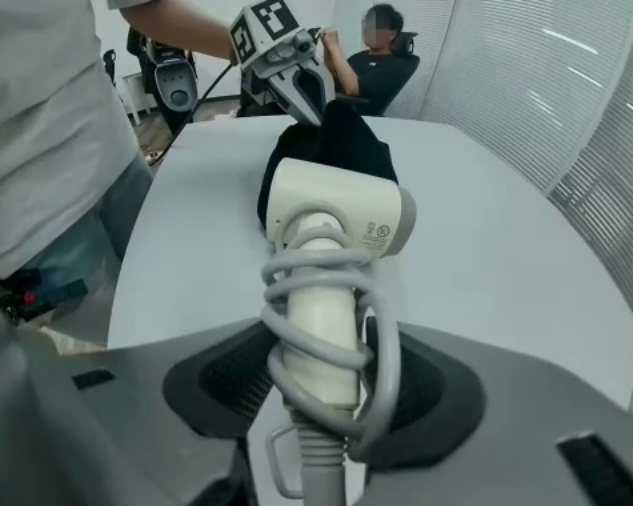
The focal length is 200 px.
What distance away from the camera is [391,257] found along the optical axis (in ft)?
0.796

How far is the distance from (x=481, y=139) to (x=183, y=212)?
1.416 meters

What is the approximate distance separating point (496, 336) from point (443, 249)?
132 millimetres

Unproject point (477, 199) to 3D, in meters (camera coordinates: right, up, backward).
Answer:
(0.326, 0.100, -0.329)

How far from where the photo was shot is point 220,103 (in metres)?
2.435

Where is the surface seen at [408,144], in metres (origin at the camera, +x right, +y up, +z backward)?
(0.234, 0.272, -0.436)

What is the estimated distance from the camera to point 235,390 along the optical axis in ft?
0.283

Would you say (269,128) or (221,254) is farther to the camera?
(269,128)

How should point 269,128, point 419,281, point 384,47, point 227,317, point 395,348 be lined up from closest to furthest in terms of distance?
point 395,348 → point 227,317 → point 419,281 → point 269,128 → point 384,47

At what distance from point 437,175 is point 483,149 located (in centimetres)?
37.3

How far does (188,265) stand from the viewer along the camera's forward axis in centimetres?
22.0

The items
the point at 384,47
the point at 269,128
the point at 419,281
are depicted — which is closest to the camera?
the point at 419,281

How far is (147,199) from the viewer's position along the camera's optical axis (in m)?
0.275

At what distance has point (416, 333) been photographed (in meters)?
0.087

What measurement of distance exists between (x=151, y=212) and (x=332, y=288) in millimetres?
316

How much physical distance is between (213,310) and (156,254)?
116mm

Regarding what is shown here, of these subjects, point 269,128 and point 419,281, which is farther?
point 269,128

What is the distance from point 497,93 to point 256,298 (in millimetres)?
1414

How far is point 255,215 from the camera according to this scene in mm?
272

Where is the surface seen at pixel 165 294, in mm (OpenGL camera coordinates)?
(-166, -50, -198)

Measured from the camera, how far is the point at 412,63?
66.0 cm

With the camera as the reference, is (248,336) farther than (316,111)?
No

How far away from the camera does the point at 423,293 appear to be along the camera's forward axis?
217mm
